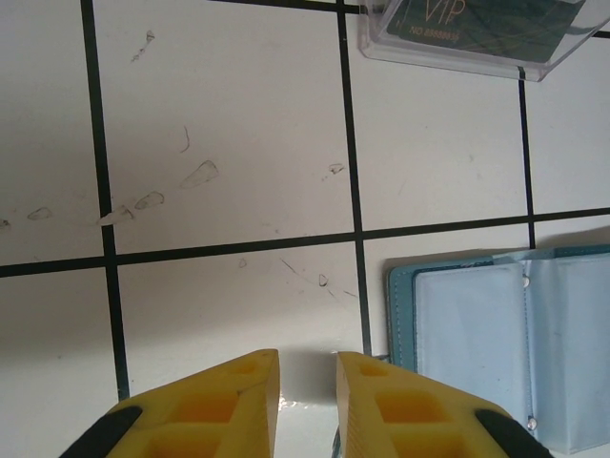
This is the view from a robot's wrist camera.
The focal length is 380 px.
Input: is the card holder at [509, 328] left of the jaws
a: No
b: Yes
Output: a
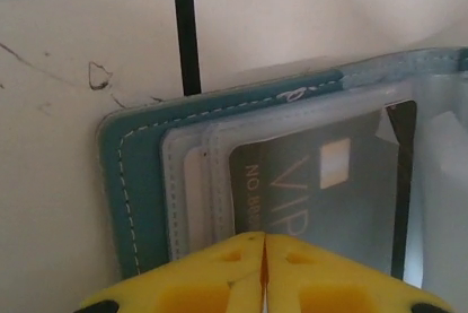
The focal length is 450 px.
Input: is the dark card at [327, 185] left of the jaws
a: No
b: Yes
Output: a
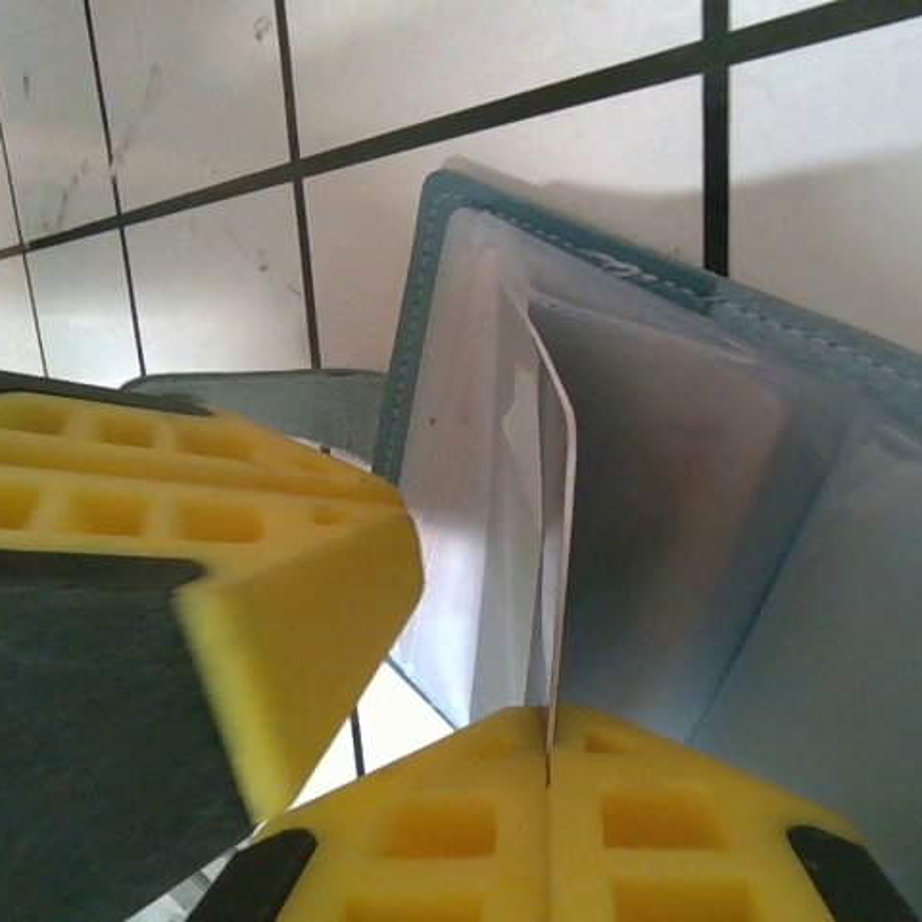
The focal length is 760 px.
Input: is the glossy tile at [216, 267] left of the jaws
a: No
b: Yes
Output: b
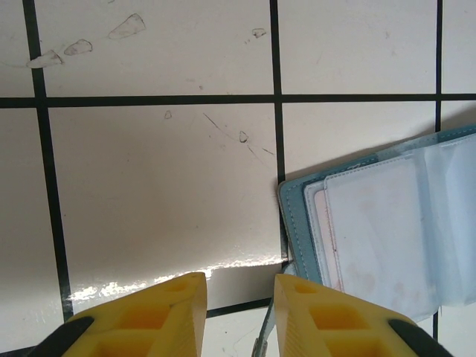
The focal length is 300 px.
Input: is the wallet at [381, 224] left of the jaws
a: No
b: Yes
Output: a
